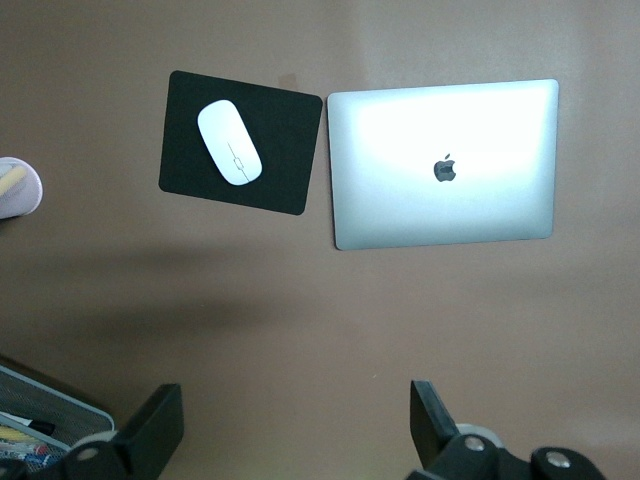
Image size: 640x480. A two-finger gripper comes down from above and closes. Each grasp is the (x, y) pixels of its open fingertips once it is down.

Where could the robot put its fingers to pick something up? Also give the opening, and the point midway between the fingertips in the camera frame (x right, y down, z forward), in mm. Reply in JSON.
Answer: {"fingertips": [[206, 155], [256, 132]], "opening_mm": 76, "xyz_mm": [-123, -135, 521]}

